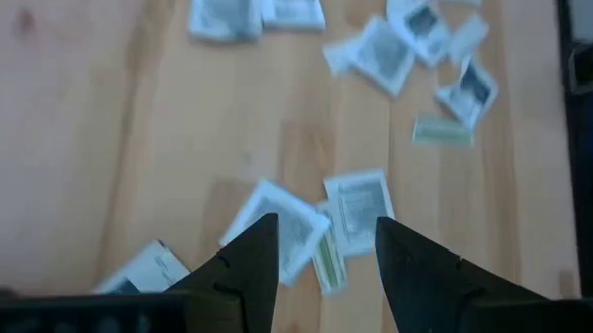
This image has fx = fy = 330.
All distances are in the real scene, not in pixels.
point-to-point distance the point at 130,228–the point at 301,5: 20.6 cm.
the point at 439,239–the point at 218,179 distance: 17.3 cm.
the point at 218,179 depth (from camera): 22.0 cm.
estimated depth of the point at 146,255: 20.0 cm.
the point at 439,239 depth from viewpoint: 25.0 cm.
